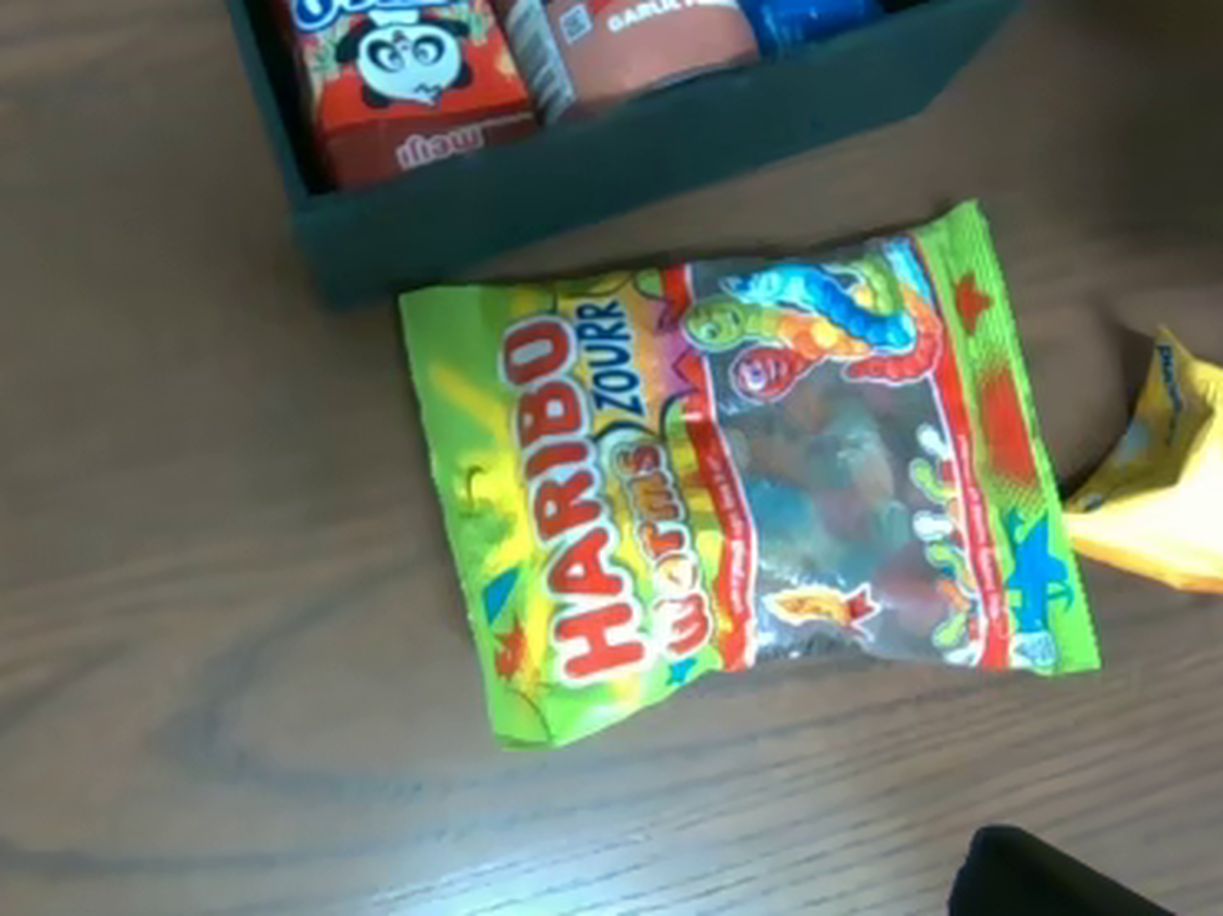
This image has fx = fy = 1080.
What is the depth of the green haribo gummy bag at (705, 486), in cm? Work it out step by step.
Real span ≈ 17.6 cm
Edges: (447, 527), (1040, 435)
Span in the image = √((1040 - 447)² + (527 - 435)²) = 600 px
Depth = focal length · real span / span in the image = 1080 · 17.6 / 600 = 31.7 cm
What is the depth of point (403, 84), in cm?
29.7
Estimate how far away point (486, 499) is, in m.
0.307
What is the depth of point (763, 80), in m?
0.280
